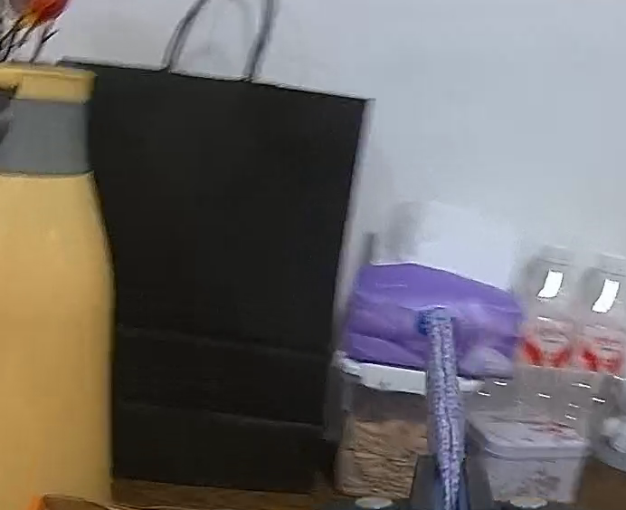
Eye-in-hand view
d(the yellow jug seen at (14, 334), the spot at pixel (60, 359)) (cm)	3.5
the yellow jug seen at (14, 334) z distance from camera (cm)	37.0
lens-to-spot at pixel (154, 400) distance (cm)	53.5
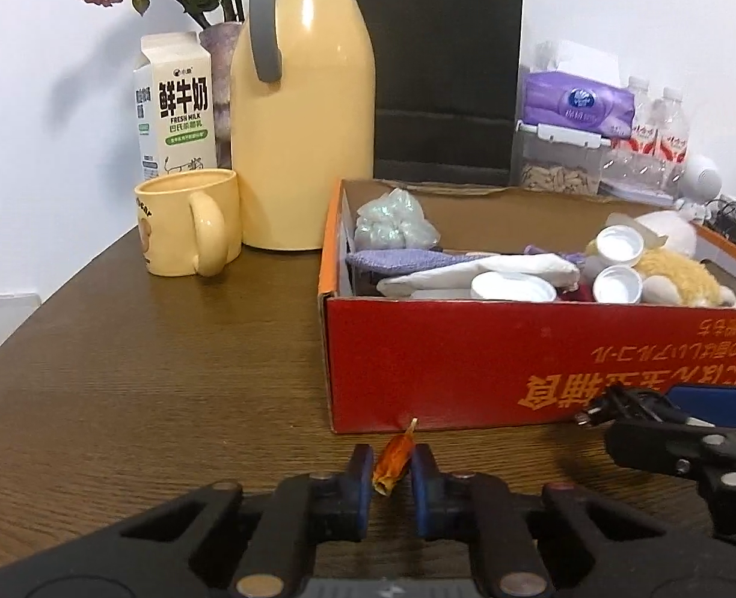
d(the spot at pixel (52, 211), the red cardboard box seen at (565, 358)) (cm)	81.7
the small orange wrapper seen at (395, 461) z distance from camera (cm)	16.1
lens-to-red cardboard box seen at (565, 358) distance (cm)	18.1
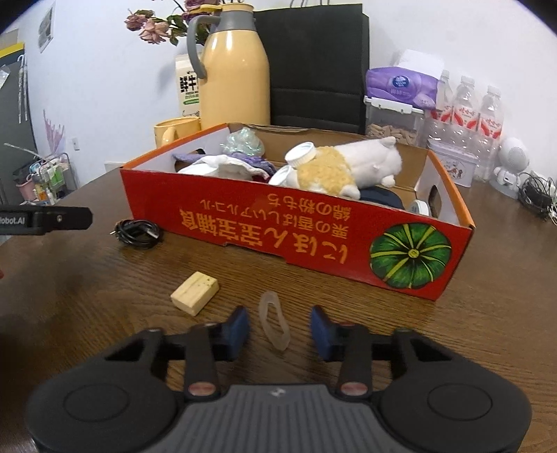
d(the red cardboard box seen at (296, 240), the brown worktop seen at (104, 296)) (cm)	16.9
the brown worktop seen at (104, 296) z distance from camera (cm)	18.3
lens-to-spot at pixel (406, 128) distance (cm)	39.4
